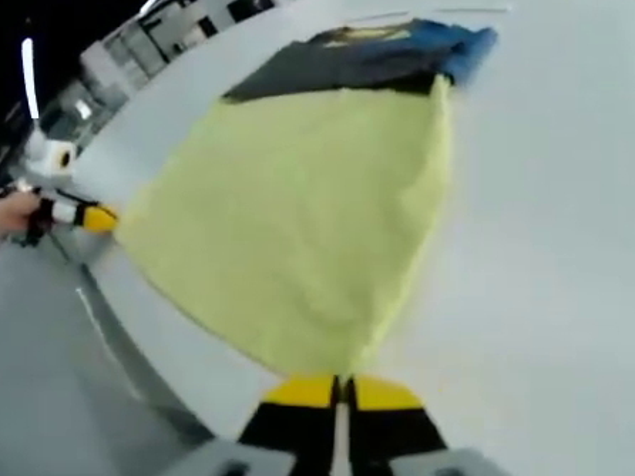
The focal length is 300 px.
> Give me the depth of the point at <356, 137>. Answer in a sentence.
In camera coordinates, the point at <356, 137> has a depth of 213 millimeters.
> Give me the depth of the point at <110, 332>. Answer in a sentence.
In camera coordinates, the point at <110, 332> has a depth of 232 millimeters.
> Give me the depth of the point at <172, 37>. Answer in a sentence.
In camera coordinates, the point at <172, 37> has a depth of 4423 millimeters.
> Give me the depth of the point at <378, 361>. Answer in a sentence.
In camera coordinates, the point at <378, 361> has a depth of 127 millimeters.
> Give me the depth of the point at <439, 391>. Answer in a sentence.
In camera coordinates, the point at <439, 391> has a depth of 108 millimeters.
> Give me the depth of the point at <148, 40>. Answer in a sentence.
In camera coordinates, the point at <148, 40> has a depth of 4441 millimeters.
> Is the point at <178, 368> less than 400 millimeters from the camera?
yes
